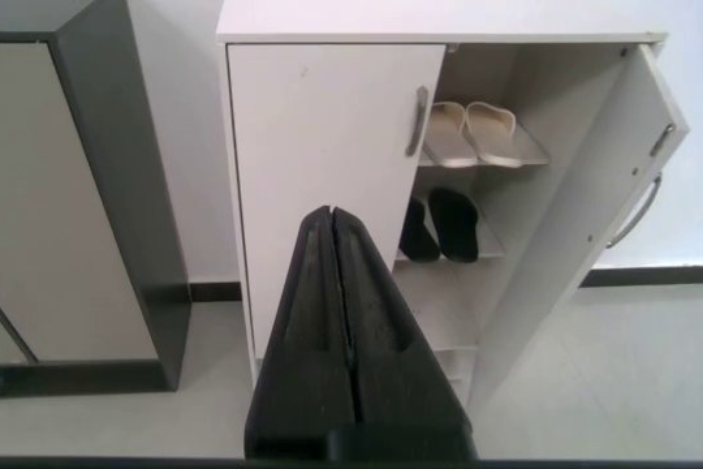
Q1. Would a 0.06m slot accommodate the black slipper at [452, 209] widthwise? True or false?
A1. False

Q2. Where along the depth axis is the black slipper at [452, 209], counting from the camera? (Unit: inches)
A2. About 34.5in

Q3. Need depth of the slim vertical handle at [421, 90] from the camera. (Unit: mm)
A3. About 515mm

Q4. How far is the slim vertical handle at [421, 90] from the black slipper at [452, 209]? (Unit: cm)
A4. About 41.6cm

